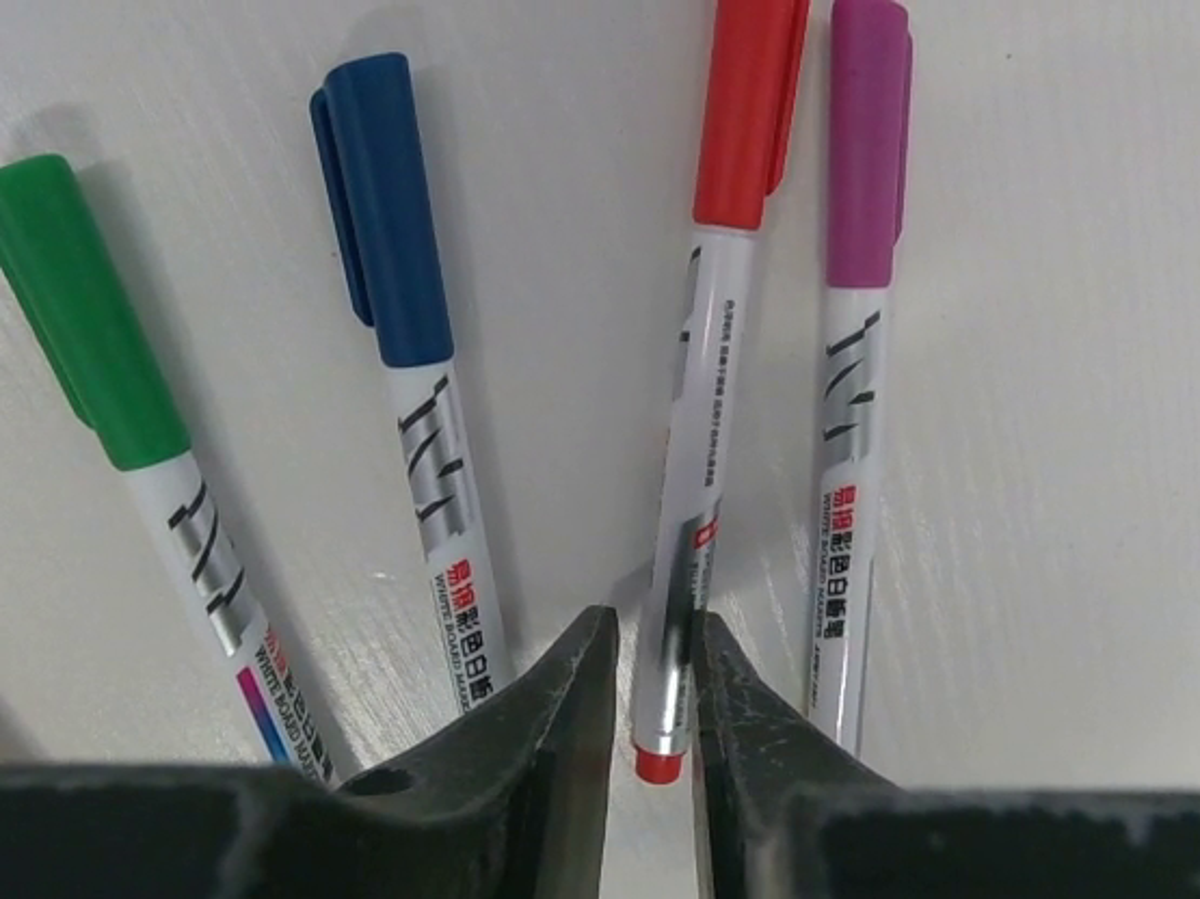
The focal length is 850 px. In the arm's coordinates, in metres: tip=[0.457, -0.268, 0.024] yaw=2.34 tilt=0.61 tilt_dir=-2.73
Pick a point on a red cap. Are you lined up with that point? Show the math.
Red cap: pixel (757, 48)
Going straight down, the gripper lands at: (685, 611)
Offset right in the image ≈ 0.008 m
Offset up in the image ≈ 0.092 m
Image right, in the arm's axes = (cos(yaw), sin(yaw)) = (cos(2.34), sin(2.34)) = (-0.696, 0.718)
Image up, in the arm's axes = (-sin(yaw), cos(yaw)) = (-0.718, -0.696)
Move = offset right · image right + offset up · image up = 0.008 · (-0.696, 0.718) + 0.092 · (-0.718, -0.696) = (-0.072, -0.058) m
Goal = tip + move = (0.457, -0.268) + (-0.072, -0.058) = (0.385, -0.326) m
Distance to move = √((-0.072)² + (-0.058)²) = 0.092 m
Lined up (within 0.02 m)? 0.092 ≥ 0.02, so no
